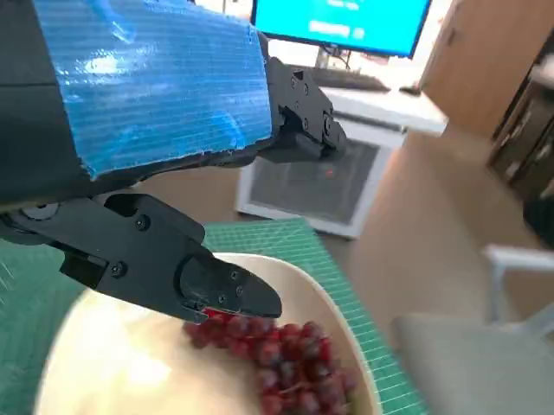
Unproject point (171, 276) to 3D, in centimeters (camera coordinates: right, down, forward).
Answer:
(-3.1, 2.0, 10.0)

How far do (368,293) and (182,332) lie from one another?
1.341m

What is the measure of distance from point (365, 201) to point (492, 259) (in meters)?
0.915

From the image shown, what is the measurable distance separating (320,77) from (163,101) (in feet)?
4.157

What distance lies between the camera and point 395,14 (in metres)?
1.169

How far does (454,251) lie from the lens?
1.934 metres

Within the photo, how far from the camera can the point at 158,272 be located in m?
0.095

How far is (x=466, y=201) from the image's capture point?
2.475m

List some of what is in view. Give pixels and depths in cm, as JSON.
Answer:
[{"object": "grapes", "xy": [291, 360], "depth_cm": 27.5}]

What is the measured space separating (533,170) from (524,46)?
1415 mm

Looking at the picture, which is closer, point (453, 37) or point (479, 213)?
point (479, 213)

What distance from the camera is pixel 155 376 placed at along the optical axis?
0.941 feet

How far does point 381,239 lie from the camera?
190.4 cm

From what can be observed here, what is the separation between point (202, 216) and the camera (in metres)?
1.757

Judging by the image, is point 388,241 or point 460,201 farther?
point 460,201

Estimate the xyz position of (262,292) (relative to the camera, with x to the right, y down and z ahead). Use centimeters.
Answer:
(-0.5, 3.3, 13.3)

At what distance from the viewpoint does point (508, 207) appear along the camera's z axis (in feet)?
8.236

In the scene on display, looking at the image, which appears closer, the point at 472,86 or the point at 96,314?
the point at 96,314
